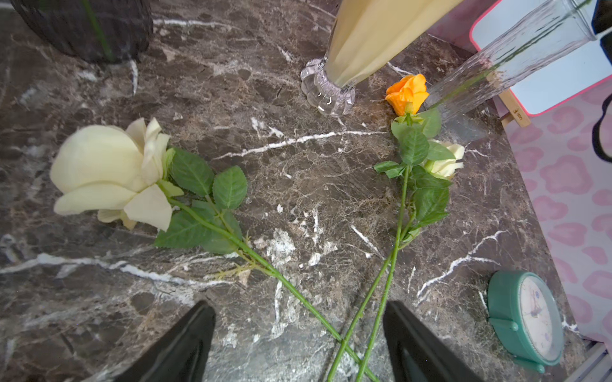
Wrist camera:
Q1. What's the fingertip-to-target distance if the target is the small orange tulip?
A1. About 365mm

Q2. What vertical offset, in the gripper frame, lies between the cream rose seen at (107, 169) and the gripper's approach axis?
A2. Up by 31mm

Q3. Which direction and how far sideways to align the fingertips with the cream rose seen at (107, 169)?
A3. Left by 138mm

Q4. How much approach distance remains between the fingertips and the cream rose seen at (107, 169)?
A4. About 82mm

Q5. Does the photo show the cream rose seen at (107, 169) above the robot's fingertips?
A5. Yes

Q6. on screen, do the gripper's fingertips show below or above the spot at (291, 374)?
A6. Above

